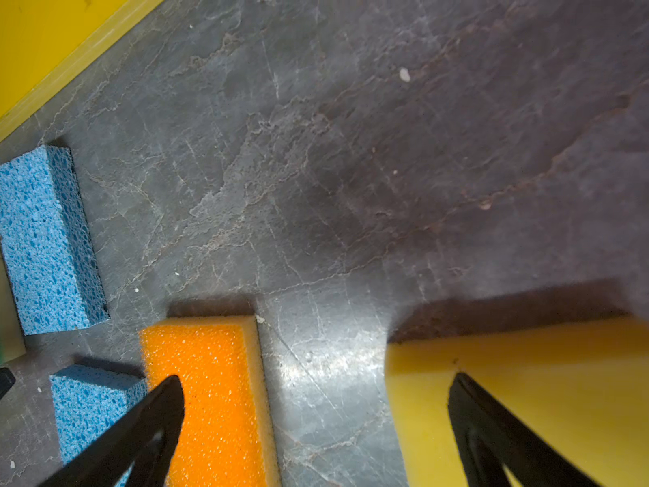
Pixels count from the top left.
If the aim is to nudge the orange sponge @ (210, 380) so it ends up further from the yellow sponge @ (551, 380), should the gripper contact the orange sponge @ (210, 380) on its left or right side from the camera's perspective?
right
If something is placed just left of the orange sponge @ (210, 380) in the picture, is it on the side of the orange sponge @ (210, 380) that faces the yellow sponge @ (551, 380)?
no
If you ran a tape measure from the lens to each object, which of the orange sponge @ (210, 380) or the yellow sponge @ (551, 380) would give the larger reading?
the orange sponge
For the orange sponge @ (210, 380) and the yellow sponge @ (551, 380) to be equally far from the camera by moving only the yellow sponge @ (551, 380), should the yellow sponge @ (551, 380) go toward the camera or away from the camera?
away from the camera
